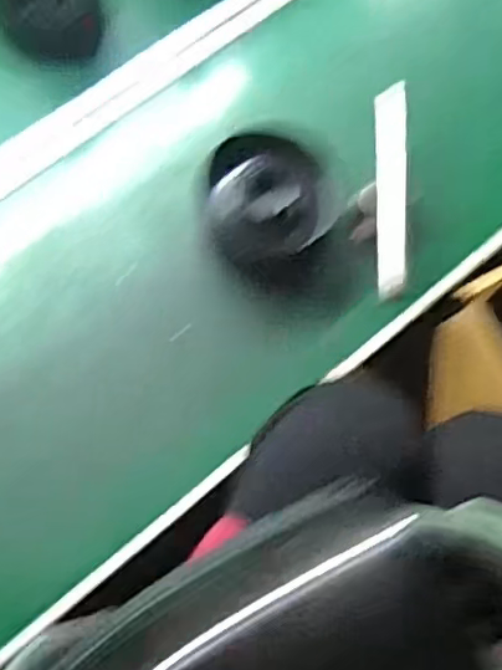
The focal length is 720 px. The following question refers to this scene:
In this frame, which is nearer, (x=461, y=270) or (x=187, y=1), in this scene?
(x=461, y=270)

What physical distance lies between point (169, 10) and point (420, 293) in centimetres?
39.7

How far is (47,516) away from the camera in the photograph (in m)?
0.937

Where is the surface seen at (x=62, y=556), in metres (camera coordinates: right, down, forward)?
(-0.250, 0.293, 0.955)

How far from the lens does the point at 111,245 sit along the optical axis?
674mm

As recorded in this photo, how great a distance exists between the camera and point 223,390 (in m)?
0.676

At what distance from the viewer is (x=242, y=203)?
2.070ft

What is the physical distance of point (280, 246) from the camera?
64.5 centimetres

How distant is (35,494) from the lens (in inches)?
36.06

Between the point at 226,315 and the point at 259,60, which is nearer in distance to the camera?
the point at 226,315

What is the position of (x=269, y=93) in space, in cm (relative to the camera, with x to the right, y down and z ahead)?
(2.0, -26.4, 78.5)

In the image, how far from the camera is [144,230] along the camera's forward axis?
0.679 m

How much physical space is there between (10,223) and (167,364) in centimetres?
23.0

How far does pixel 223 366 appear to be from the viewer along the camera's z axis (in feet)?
2.197

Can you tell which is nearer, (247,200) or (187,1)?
(247,200)

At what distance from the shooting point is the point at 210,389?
2.217 ft

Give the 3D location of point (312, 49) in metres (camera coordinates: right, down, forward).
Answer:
(0.067, -0.313, 0.786)

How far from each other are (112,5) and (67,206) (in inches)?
8.32

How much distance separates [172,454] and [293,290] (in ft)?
0.720

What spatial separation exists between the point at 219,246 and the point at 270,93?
0.780 ft

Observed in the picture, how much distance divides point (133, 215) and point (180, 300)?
0.101m
